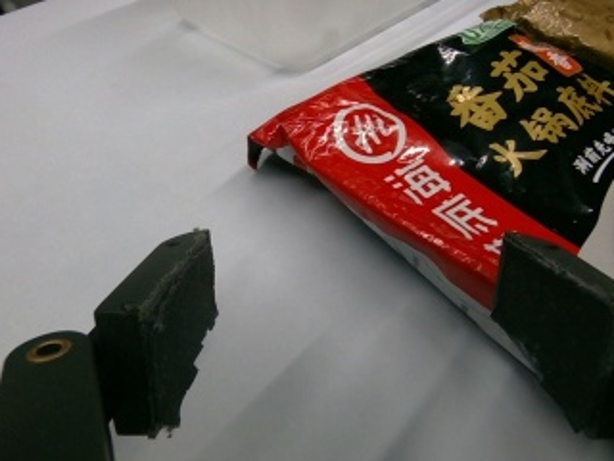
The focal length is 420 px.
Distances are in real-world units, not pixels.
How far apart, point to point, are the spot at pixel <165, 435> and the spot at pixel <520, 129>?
about 160 mm
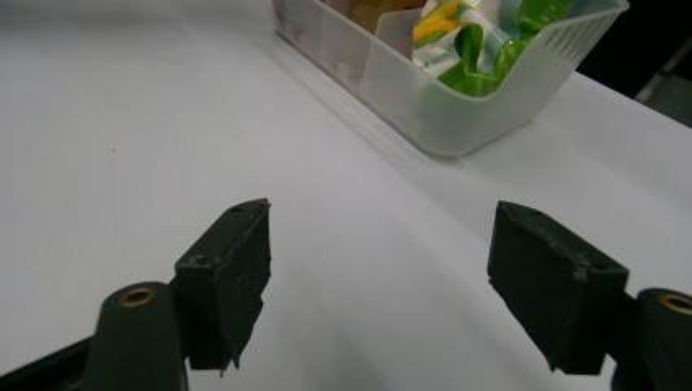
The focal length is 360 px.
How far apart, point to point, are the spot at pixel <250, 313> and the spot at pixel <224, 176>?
about 126 mm
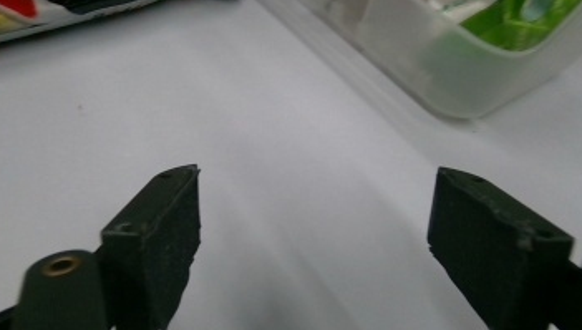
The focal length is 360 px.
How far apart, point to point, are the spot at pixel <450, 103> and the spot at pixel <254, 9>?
about 143 mm
